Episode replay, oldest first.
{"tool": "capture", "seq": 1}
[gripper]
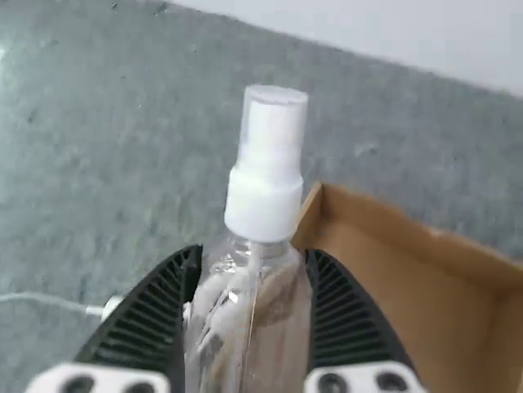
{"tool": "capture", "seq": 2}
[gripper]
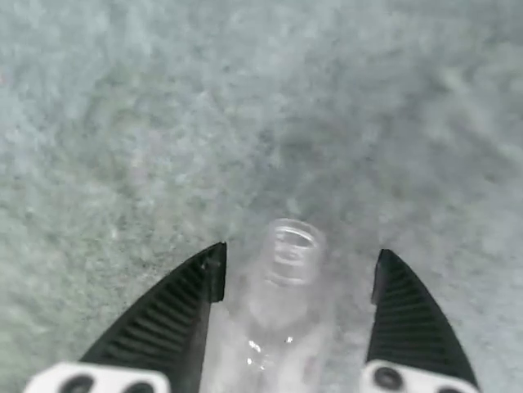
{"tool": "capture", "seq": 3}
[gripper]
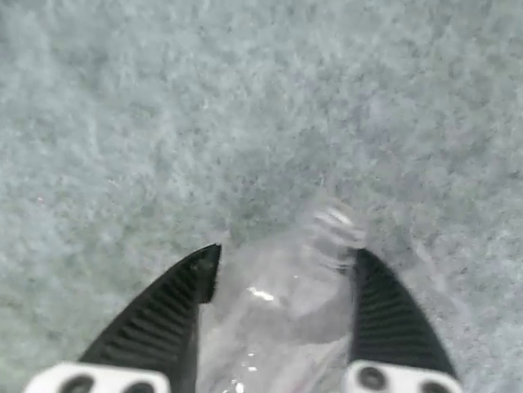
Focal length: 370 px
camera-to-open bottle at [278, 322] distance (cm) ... 13.5
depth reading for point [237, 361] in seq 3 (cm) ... 14.1
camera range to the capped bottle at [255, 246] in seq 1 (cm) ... 12.6
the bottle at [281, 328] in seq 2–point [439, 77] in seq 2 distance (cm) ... 10.5
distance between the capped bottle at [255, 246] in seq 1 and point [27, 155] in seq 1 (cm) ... 43.0
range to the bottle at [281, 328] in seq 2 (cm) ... 14.5
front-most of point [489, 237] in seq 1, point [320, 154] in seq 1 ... point [489, 237] in seq 1
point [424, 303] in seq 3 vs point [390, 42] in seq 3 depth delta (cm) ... 3.0
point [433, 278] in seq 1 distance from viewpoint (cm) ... 36.9
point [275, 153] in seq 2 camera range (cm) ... 12.4
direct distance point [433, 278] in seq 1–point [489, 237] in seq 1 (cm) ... 8.0
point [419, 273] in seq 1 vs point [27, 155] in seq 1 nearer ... point [419, 273] in seq 1
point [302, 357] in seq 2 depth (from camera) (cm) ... 15.4
